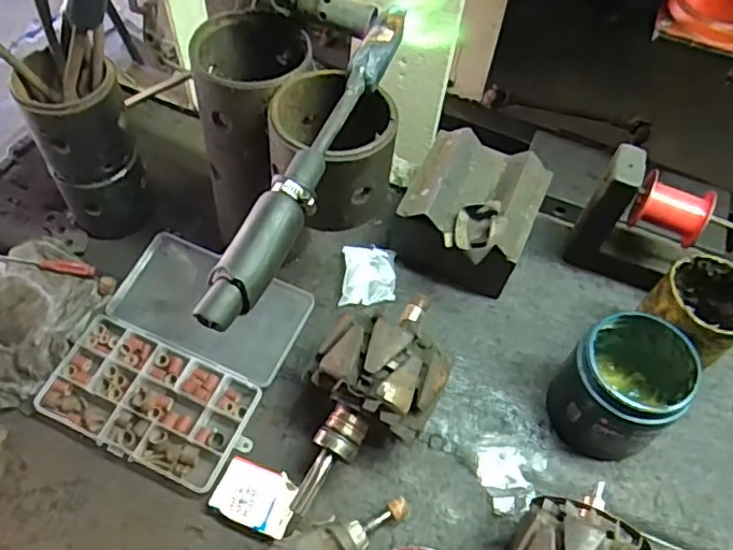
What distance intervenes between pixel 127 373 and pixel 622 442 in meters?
0.42

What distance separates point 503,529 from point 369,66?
14.59 inches

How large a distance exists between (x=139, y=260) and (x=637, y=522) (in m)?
0.50

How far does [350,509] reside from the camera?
1.681ft

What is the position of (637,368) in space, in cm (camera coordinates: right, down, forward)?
(24.9, 8.6, 58.1)

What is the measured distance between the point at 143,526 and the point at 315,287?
0.842 feet

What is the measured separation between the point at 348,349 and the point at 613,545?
0.23 m

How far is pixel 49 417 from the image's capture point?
1.757ft

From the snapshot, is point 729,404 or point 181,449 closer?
point 181,449

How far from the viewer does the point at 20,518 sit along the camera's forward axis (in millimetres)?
500

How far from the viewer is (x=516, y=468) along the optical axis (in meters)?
0.53

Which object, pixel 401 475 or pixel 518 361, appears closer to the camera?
pixel 401 475

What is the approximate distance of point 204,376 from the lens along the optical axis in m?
0.56

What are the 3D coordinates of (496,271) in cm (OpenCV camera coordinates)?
(12.8, -0.4, 62.6)

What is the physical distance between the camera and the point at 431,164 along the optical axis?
0.61 metres

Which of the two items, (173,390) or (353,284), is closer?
(173,390)

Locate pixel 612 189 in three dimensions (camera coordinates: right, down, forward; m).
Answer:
(0.213, -0.074, 0.549)

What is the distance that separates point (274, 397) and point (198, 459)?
8.1 cm

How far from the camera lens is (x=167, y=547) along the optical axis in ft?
1.62

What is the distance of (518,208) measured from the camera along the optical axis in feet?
1.90

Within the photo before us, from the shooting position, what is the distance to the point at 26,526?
1.629ft
